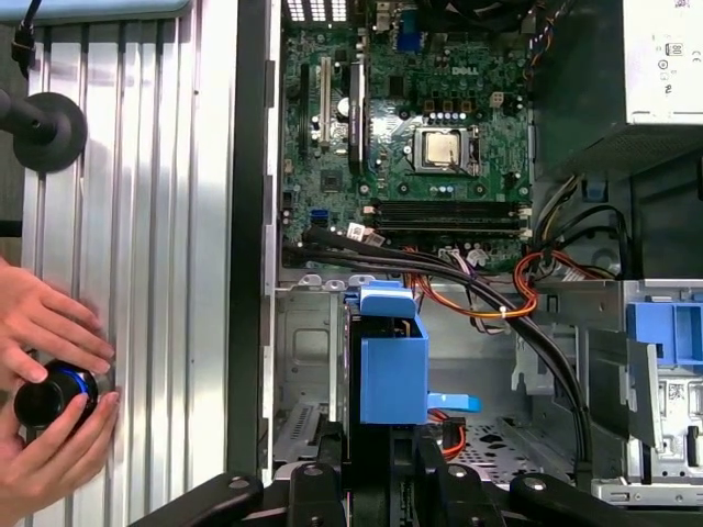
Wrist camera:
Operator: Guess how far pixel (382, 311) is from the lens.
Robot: 0.132 m
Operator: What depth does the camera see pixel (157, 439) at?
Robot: 0.432 m
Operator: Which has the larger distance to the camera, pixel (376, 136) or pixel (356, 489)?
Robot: Pixel (376, 136)
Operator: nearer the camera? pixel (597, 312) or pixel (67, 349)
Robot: Pixel (597, 312)
